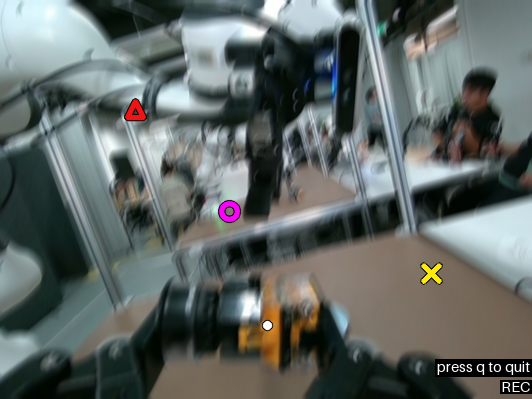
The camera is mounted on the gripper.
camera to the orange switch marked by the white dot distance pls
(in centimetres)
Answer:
12.6
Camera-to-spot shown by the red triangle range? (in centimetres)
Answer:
38.6
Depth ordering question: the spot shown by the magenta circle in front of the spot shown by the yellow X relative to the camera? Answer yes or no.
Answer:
No.
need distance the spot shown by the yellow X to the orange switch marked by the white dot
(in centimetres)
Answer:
89.3
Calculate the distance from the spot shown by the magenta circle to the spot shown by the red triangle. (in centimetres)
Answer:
231.0
